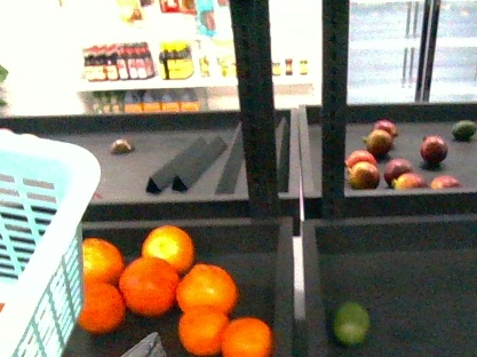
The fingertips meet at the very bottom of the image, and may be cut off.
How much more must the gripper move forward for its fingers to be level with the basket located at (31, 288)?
17.0 centimetres.

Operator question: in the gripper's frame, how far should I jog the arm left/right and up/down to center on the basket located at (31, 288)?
Left 19.2 centimetres / down 10.8 centimetres.

